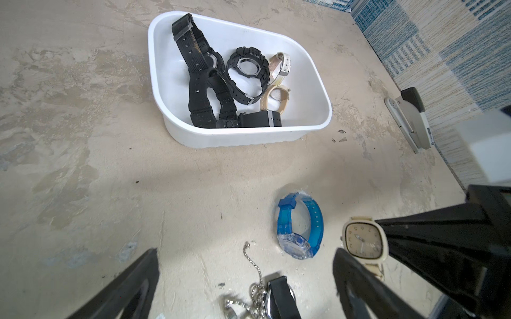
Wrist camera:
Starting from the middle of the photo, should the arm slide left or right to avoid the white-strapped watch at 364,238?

Left.

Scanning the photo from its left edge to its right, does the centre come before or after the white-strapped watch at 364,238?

Before.

